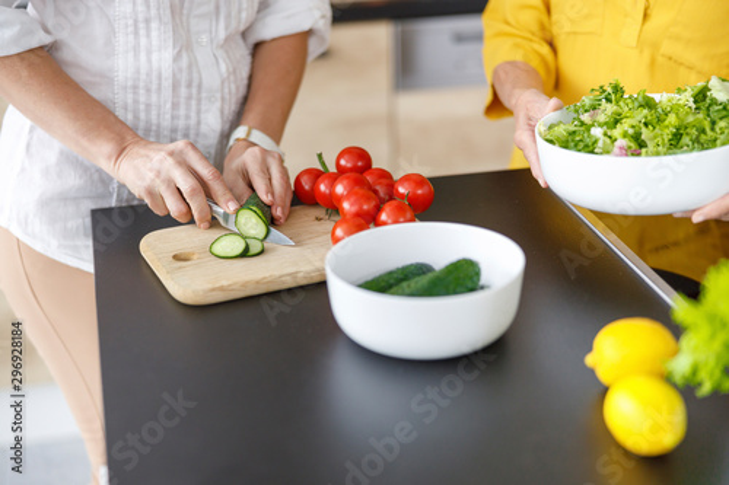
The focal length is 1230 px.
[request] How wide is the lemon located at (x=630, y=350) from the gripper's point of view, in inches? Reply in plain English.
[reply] To fit around the lemon located at (x=630, y=350), the fingers should spread 2.0 inches.
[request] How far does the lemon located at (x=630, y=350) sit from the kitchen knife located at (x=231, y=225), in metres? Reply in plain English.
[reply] The real-world distance between the kitchen knife located at (x=231, y=225) and the lemon located at (x=630, y=350) is approximately 0.564 metres.
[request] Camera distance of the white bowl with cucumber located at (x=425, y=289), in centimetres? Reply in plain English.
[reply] The depth of the white bowl with cucumber located at (x=425, y=289) is 119.1 centimetres.
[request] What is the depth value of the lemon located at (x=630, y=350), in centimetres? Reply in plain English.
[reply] The lemon located at (x=630, y=350) is at a depth of 114.4 centimetres.
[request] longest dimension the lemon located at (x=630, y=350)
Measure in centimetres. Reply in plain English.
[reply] The actual length of the lemon located at (x=630, y=350) is close to 8.7 centimetres.
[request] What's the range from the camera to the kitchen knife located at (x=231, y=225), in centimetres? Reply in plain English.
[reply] The kitchen knife located at (x=231, y=225) lies at roughly 150.9 centimetres from the camera.
